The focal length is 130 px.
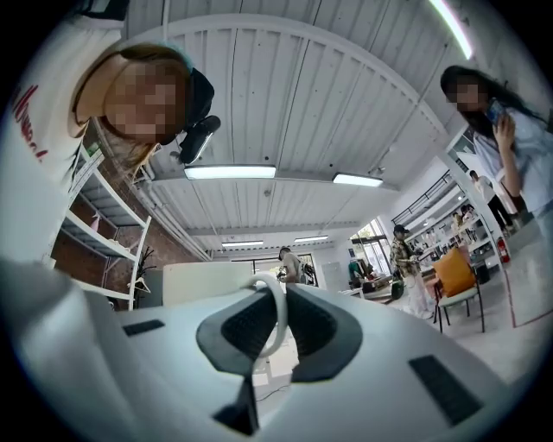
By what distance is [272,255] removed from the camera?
5.179 m

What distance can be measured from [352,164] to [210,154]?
2508mm

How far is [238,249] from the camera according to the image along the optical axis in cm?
486.6

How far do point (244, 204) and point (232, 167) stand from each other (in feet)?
4.301

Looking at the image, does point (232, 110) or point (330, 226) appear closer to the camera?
point (232, 110)

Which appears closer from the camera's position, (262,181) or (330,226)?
(262,181)

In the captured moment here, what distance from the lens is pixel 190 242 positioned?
319.4 centimetres

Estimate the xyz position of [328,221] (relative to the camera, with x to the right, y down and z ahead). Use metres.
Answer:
(1.562, 0.043, 4.123)

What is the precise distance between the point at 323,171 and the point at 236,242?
9.568ft

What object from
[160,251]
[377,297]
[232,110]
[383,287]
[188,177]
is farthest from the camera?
[383,287]

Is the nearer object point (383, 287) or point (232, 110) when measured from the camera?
point (232, 110)

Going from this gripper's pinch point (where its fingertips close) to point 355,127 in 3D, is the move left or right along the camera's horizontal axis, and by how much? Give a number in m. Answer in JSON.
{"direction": "right", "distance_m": 1.158}

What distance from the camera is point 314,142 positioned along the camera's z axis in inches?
70.77

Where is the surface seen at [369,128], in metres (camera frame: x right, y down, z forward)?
(1.423, -1.482, 1.606)

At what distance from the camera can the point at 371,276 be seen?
458.7cm

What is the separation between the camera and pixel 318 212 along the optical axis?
3.580 metres

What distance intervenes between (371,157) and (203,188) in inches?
130.20

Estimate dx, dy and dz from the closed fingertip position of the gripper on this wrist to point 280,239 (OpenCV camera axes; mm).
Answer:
(-10, 658, 4615)

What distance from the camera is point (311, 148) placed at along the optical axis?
1.892 meters

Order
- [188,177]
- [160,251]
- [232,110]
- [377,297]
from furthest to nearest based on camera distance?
[377,297] → [160,251] → [188,177] → [232,110]

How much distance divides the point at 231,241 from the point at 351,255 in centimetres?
505.9

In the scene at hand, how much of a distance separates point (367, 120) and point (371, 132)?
254 millimetres

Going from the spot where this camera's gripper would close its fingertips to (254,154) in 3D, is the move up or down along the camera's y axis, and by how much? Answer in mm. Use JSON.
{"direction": "up", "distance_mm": 1048}

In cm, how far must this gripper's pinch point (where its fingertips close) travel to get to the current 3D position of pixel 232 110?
189.8

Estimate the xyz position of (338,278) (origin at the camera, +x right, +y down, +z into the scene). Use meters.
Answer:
(2.317, 2.361, 4.787)

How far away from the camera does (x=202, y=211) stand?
2.783 metres

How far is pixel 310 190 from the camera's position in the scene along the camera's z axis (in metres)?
2.745
